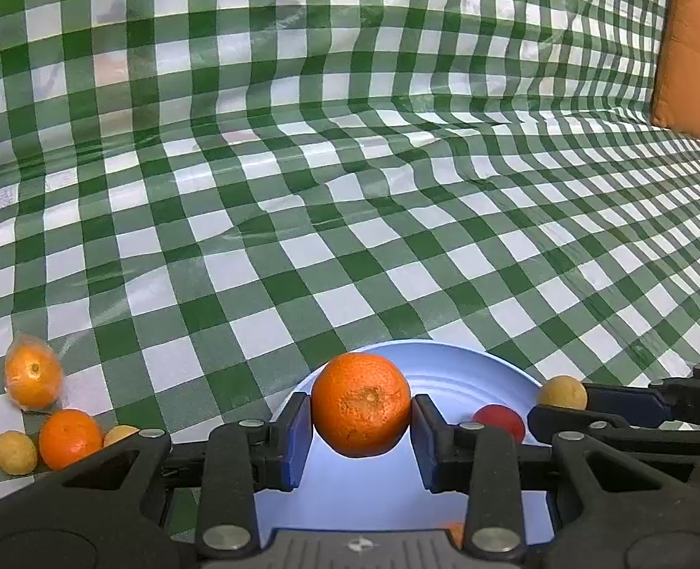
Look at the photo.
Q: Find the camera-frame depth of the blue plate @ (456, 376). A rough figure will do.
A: ~0.28 m.
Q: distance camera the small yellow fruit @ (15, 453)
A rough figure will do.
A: ~0.19 m.
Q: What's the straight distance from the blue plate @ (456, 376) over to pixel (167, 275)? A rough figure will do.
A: ~0.21 m.
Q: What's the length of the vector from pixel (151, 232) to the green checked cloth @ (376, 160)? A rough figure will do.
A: ~0.23 m.
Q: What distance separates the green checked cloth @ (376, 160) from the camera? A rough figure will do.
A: ~0.44 m.
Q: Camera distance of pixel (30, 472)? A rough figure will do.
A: ~0.19 m.
